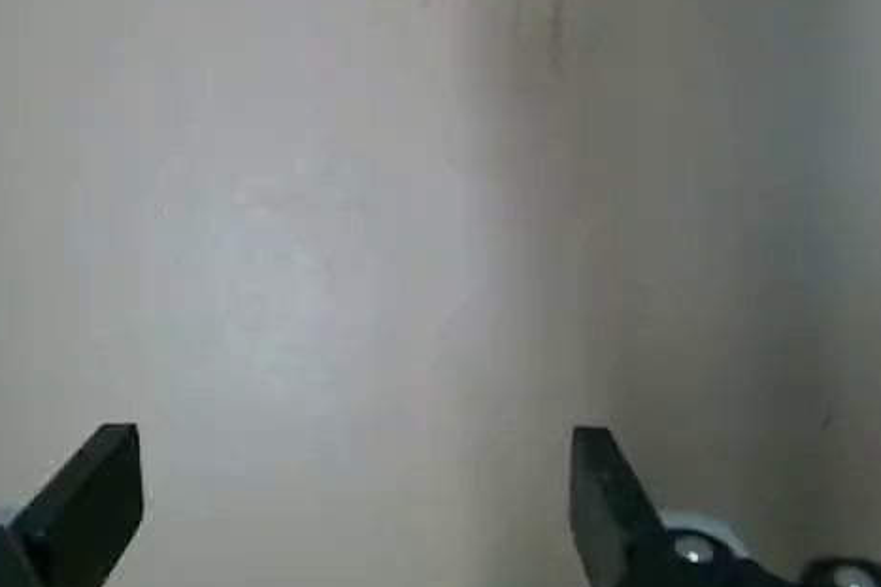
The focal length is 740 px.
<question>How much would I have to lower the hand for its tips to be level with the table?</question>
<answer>~42.0 centimeters</answer>
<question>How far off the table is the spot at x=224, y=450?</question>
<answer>~0.0 centimeters</answer>
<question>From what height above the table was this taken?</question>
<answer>~56.7 centimeters</answer>
